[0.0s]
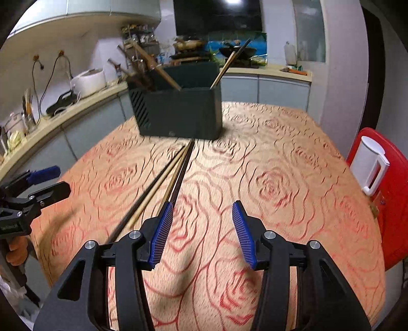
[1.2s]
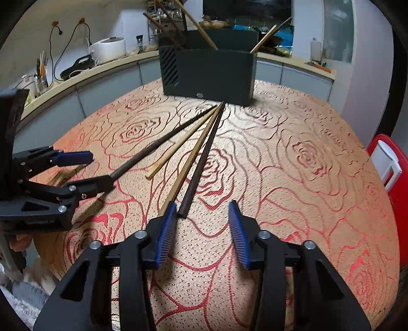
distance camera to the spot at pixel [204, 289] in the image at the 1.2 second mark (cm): 8.4
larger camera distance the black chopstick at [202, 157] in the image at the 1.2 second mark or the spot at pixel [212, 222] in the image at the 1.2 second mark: black chopstick at [202, 157] in the image at the 1.2 second mark
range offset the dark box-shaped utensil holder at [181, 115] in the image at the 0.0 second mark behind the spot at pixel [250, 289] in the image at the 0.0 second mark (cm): 20.1
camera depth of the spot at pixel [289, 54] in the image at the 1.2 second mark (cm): 105.8
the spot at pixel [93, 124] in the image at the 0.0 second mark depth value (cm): 67.9
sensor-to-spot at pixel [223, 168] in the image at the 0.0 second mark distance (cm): 25.8
